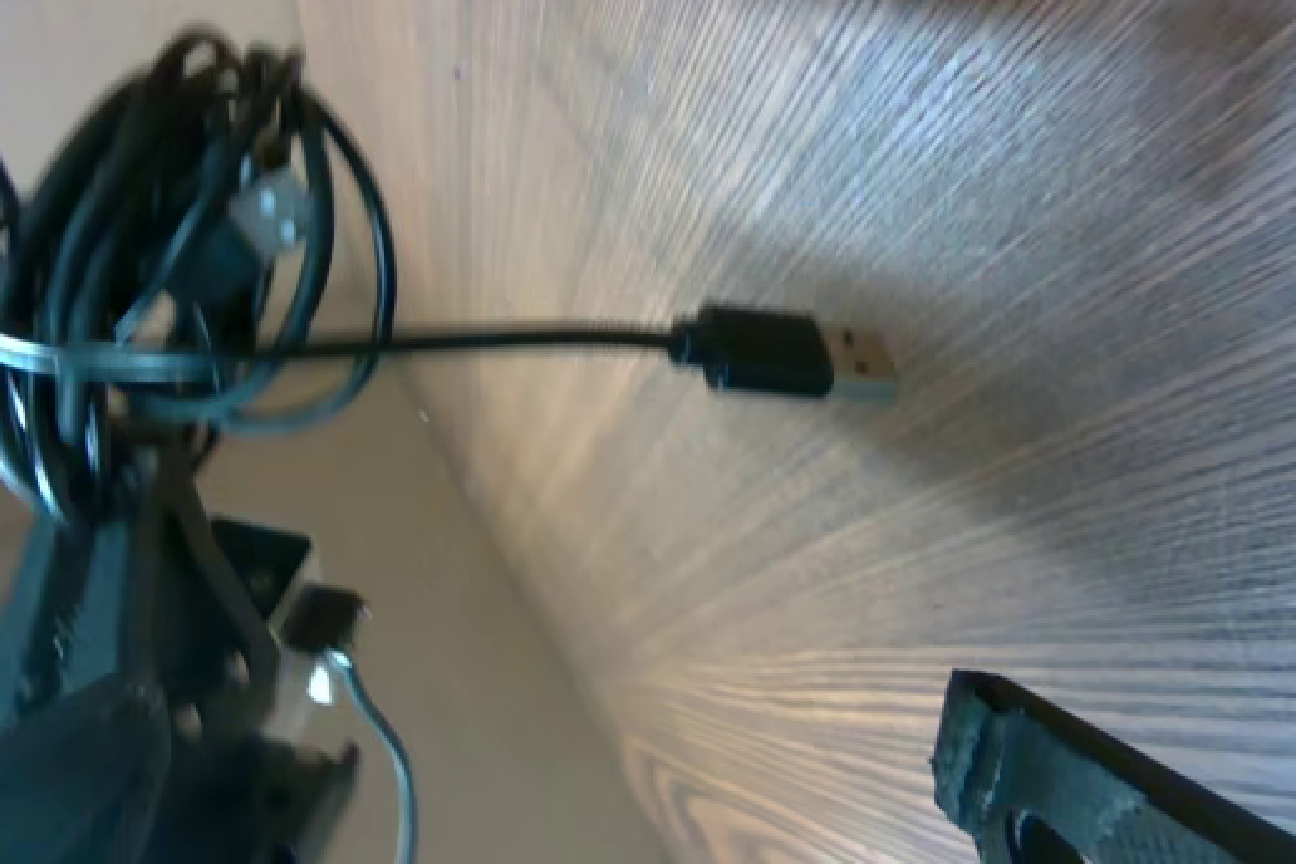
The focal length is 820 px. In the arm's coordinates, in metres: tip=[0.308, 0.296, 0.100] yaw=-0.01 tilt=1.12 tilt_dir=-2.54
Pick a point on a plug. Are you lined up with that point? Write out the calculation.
Plug: pixel (759, 350)
Spot straight below the gripper: (1179, 332)
Error right in the image ≈ -0.053 m
Error up in the image ≈ -0.043 m
Image right, in the arm's axes = (cos(yaw), sin(yaw)) = (cos(-0.01), sin(-0.01)) = (1.000, -0.010)
Image up, in the arm's axes = (-sin(yaw), cos(yaw)) = (0.010, 1.000)
Move = error right × image right + error up × image up = -0.053 × (1.000, -0.010) + (-0.043) × (0.010, 1.000) = (-0.053, -0.042) m
New position = tip + move = (0.308, 0.296) + (-0.053, -0.042) = (0.255, 0.254) m
Length of the move = √((-0.053)² + (-0.042)²) = 0.068 m
Lined up (within 0.02 m)? 0.068 ≥ 0.02, so no
